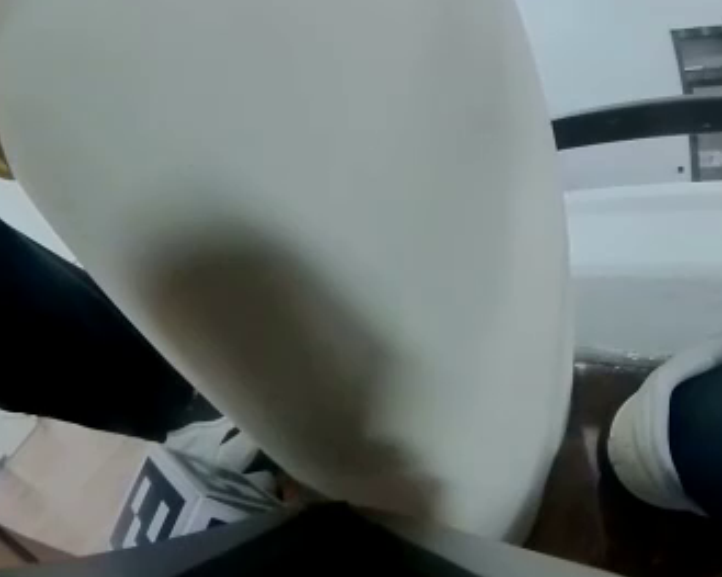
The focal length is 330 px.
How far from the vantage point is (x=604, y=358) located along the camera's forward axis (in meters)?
0.305

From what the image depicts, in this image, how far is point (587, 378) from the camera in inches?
11.96

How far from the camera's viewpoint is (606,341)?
0.313 meters

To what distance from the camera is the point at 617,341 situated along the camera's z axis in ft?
1.005

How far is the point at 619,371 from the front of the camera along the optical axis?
287 millimetres

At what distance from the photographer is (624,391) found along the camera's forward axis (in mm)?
270
